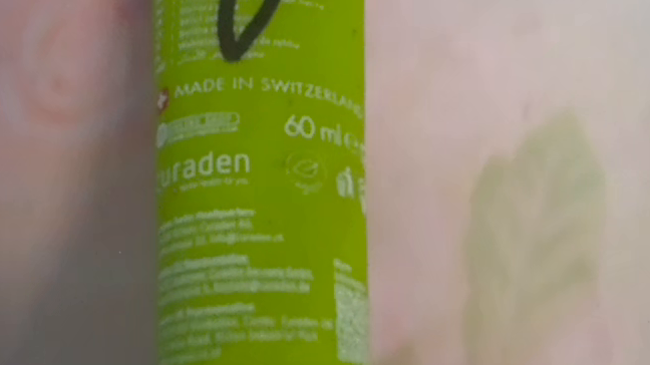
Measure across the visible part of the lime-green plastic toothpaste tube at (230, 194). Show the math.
Actual span ≈ 3.1 cm
Opposite edges: (155, 196), (364, 192)
Apparent span = √((364 − 155)² + (196 − 192)²) = 209 px
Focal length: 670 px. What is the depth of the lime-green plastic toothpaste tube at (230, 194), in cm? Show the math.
Depth = focal length × actual span ÷ apparent span = 670 × 3.1 ÷ 209 = 9.9 cm
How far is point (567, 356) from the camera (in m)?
0.128
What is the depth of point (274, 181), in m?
0.095
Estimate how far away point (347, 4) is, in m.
0.112
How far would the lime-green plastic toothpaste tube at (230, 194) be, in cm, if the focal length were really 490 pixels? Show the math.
Depth = focal length × actual span ÷ apparent span = 490 × 3.1 ÷ 209 = 7.3 cm
